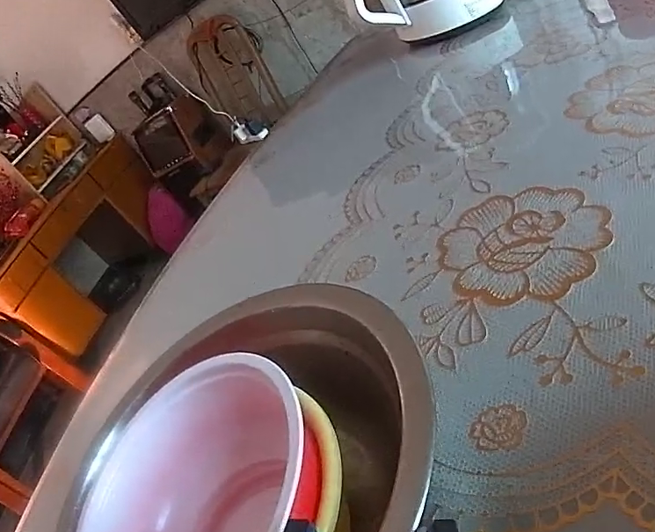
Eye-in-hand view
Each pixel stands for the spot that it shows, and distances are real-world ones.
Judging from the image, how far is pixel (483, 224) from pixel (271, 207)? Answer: roughly 21.9 centimeters
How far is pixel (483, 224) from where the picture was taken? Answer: roughly 27.8 centimeters
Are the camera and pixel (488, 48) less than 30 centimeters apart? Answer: no
